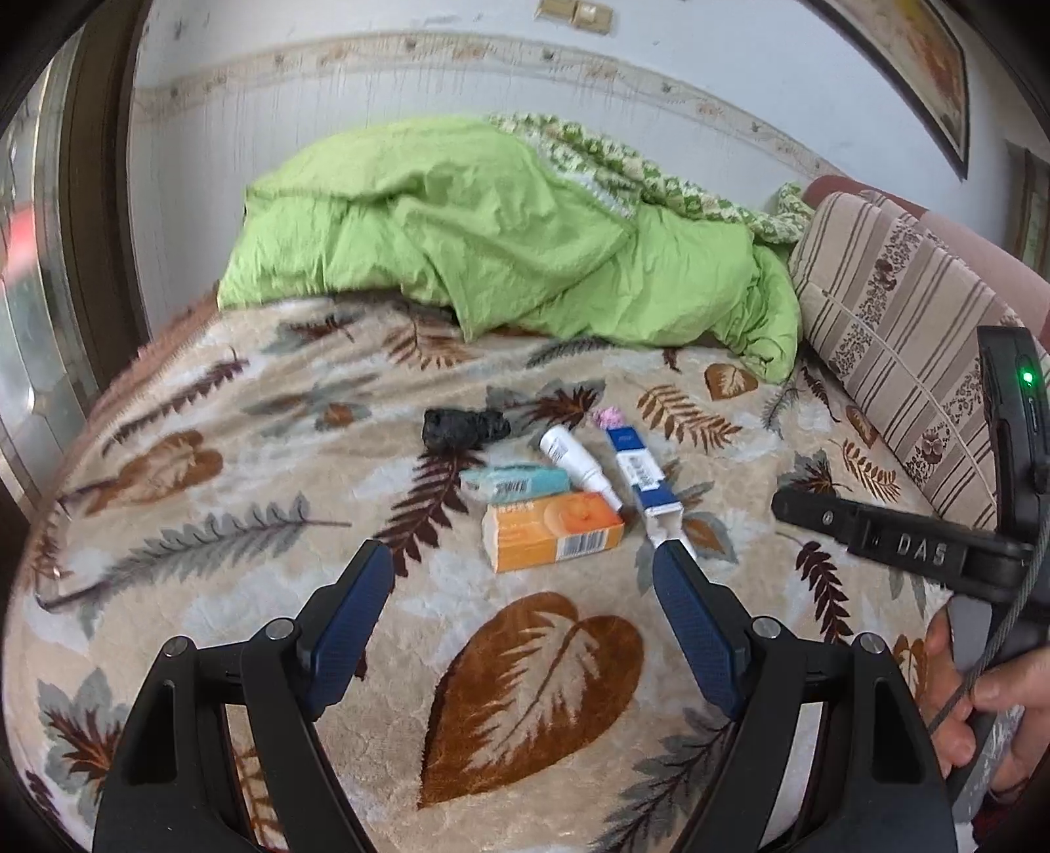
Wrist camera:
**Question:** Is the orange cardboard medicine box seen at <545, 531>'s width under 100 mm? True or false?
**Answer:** True.

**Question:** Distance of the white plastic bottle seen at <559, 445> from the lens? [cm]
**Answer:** Roughly 36.9 cm.

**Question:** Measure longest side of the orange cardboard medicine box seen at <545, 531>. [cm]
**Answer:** Roughly 10.9 cm.

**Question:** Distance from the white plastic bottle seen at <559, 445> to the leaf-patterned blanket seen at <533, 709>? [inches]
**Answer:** Roughly 9.1 in.

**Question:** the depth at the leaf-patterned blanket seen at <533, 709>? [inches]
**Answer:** Roughly 7.8 in.

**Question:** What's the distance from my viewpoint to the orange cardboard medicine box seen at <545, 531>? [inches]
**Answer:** Roughly 11.4 in.

